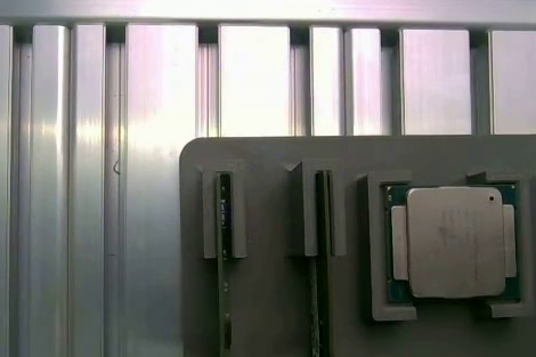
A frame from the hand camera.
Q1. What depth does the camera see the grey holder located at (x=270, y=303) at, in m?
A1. 0.181 m

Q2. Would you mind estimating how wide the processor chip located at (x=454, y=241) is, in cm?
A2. 3.8 cm

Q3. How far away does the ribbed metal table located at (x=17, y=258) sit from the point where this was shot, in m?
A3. 0.189 m

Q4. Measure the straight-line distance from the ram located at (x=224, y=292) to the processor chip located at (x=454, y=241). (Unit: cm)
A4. 9.1 cm

